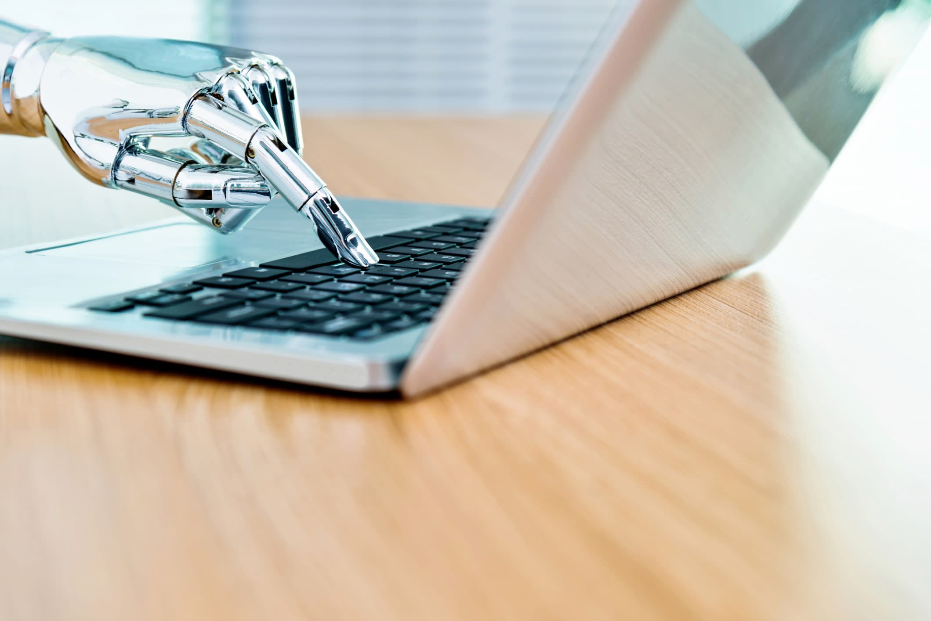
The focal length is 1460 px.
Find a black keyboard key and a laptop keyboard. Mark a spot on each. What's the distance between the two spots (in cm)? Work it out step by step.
Black keyboard key: pixel (194, 307), depth ≈ 69.3 cm
Laptop keyboard: pixel (327, 288), depth ≈ 74.0 cm
Difference across the image ≈ 5.9 cm
Depth difference = 74.0 − 69.3 = 4.7 cm
Total distance = √(difference across the image² + depth difference²) = √(5.9² + 4.7²) = 7.5 cm
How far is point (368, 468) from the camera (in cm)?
58.7
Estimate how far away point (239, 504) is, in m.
0.560
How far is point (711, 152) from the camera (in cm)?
75.0
